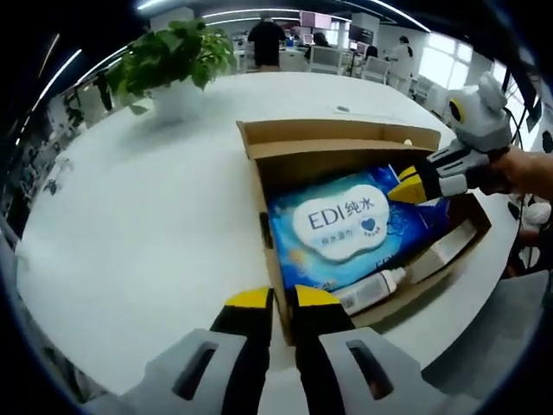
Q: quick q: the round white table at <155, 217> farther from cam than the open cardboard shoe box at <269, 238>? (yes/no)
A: Yes
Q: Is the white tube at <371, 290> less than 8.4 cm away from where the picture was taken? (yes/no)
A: No
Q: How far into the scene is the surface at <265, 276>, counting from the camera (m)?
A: 0.186 m from the camera.
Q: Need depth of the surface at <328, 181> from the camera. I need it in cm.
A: I'd estimate 20.7 cm.
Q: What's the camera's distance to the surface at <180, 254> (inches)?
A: 7.6 in, roughly.
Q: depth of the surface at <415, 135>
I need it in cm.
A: It's roughly 25.7 cm from the lens.
